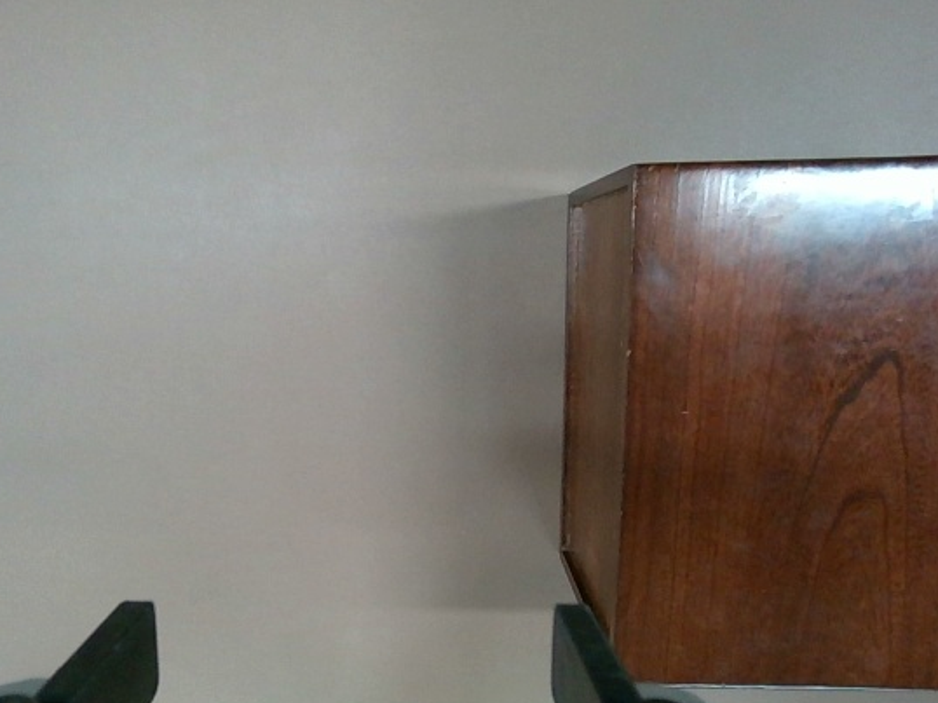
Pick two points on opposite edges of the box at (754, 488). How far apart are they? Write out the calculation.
True span ~ 33.9 cm
Edges: (754, 163), (754, 682)
Span in the image = 682 - 163 = 519 px
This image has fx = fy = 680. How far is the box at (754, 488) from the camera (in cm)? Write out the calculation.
Depth = focal length * true span / span in the image = 680 * 33.9 / 519 = 44.4 cm
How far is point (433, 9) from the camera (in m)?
0.586
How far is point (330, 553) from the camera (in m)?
0.686
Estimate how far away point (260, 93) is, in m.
0.609
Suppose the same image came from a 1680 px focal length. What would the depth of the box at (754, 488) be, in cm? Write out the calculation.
Depth = focal length * true span / span in the image = 1680 * 33.9 / 519 = 109.7 cm
